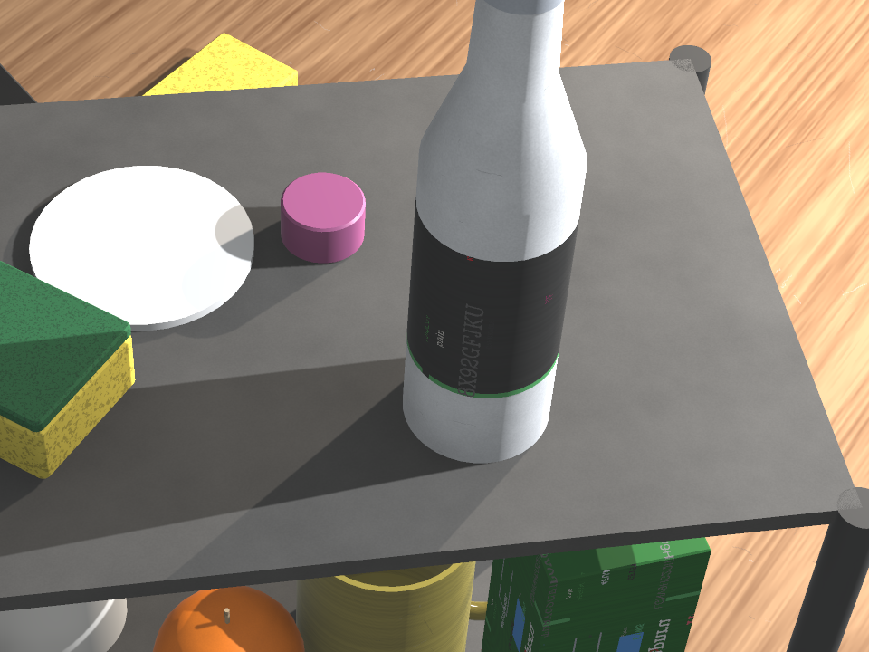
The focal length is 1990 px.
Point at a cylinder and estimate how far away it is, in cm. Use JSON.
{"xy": [322, 217], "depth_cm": 84.7}
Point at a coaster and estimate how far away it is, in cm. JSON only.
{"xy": [145, 244], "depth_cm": 85.4}
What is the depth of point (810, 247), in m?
1.312
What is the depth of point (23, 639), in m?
1.032
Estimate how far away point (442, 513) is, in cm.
77.1
